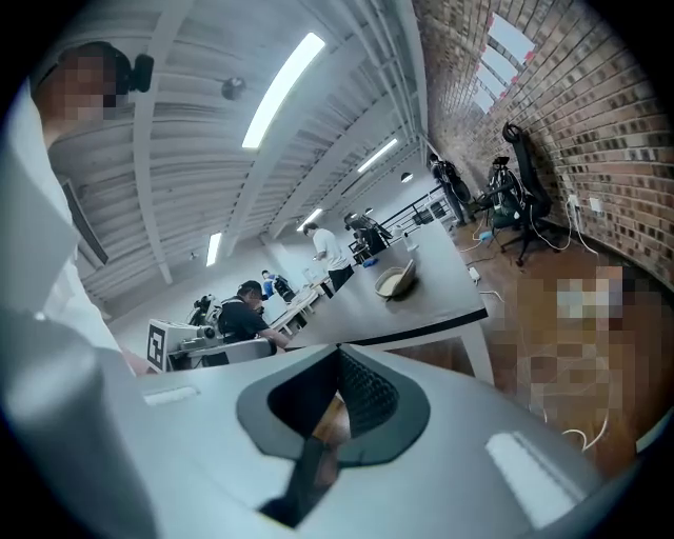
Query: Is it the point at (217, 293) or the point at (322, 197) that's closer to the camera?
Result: the point at (217, 293)
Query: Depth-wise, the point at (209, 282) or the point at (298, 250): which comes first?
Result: the point at (209, 282)
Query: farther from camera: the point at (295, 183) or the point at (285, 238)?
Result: the point at (285, 238)
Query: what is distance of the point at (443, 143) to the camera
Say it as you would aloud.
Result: two hundred sixty-three centimetres
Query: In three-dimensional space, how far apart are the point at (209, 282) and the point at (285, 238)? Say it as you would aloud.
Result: two hundred seventy-eight centimetres
